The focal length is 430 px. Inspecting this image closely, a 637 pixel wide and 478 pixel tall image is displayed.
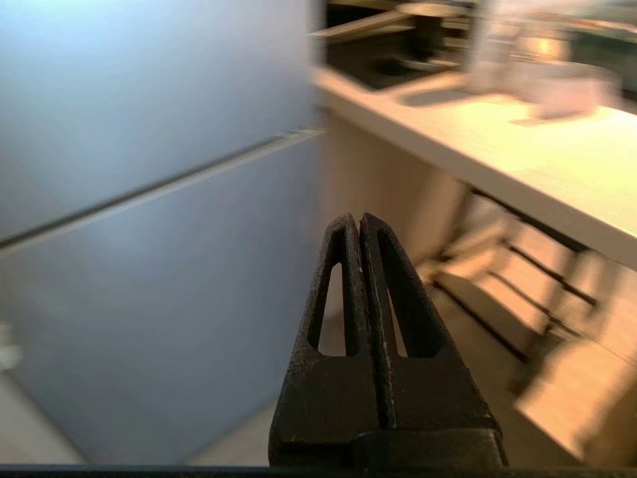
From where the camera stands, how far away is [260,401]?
1.162 metres

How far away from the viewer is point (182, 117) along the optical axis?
63.3 cm

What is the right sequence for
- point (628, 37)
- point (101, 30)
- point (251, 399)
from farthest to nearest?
point (251, 399) > point (628, 37) > point (101, 30)

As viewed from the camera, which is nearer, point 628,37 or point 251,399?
point 628,37

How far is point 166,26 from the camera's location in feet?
1.826

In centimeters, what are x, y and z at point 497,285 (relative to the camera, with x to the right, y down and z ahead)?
(66.8, 17.3, 159.4)

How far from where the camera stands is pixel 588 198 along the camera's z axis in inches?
21.10

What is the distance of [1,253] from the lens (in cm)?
57.1

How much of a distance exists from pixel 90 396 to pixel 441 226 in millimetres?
1180

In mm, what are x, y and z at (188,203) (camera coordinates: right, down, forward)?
(-217, -59, 717)

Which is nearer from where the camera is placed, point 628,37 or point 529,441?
point 628,37

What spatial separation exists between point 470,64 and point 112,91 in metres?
0.594

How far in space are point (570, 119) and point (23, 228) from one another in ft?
2.769

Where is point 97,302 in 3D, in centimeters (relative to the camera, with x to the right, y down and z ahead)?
(-35.9, 10.3, 69.5)

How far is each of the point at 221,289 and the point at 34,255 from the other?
33.9 cm

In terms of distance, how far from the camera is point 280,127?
0.754m

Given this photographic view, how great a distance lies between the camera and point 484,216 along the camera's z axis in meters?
1.734

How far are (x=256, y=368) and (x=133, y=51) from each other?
2.540 feet

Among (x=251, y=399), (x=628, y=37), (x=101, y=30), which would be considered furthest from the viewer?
(x=251, y=399)

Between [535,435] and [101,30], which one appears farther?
[535,435]

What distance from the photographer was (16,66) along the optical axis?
1.575 feet

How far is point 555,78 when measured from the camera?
2.401 ft

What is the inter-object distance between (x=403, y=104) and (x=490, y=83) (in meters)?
0.180
